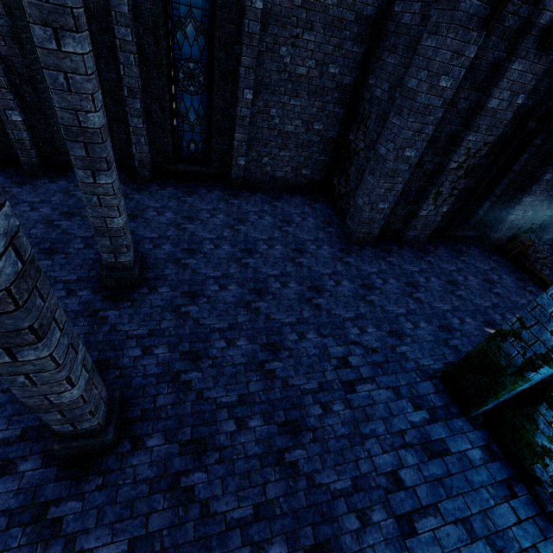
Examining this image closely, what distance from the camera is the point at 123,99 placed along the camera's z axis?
767 cm

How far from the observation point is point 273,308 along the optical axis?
6277 millimetres

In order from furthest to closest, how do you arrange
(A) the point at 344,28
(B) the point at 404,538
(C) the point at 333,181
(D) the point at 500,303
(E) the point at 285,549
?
(C) the point at 333,181 > (D) the point at 500,303 > (A) the point at 344,28 > (B) the point at 404,538 > (E) the point at 285,549

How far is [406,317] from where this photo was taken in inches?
271

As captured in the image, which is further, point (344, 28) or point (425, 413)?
point (344, 28)

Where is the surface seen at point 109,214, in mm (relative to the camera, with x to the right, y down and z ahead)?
(-2842, -1050, 4699)

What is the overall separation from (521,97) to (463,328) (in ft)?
18.7

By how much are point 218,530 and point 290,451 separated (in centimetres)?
134

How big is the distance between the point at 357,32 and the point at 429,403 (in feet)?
31.2

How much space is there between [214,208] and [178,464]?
6.85m

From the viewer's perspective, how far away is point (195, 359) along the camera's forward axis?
504cm

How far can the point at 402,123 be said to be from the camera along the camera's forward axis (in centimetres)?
654

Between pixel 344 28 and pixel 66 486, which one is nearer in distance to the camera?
pixel 66 486

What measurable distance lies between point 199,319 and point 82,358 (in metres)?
2.80

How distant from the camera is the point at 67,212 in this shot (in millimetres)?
7285

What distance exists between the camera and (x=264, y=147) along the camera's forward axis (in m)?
9.27

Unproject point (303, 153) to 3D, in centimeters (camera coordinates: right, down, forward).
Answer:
(96, -433, 972)

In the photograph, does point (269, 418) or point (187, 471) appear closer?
point (187, 471)

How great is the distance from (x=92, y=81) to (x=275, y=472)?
5.86 meters

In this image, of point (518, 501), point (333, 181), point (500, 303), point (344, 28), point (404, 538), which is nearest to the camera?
point (404, 538)

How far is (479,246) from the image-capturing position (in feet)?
33.9

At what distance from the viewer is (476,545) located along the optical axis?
3891 mm

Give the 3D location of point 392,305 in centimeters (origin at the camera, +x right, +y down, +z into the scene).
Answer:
(299, 74, 711)
